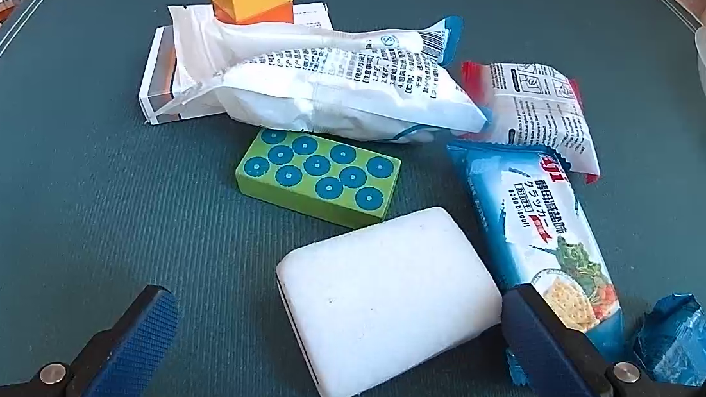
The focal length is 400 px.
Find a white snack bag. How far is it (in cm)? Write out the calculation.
Location: (364, 94)
Edges: (323, 132), (327, 46)
Size in the image = √((327 − 323)² + (132 − 46)²) = 86 px
True size ≈ 3.4 cm
Distance from the camera = focal length × true size ÷ size in the image = 400 × 3.4 ÷ 86 = 15.8 cm
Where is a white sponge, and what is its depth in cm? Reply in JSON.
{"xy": [375, 299], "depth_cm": 10.7}
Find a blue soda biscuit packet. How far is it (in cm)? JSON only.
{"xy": [538, 233], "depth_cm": 12.9}
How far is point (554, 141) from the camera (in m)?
0.155
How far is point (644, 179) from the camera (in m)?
0.168
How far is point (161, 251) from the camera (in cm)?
14.6
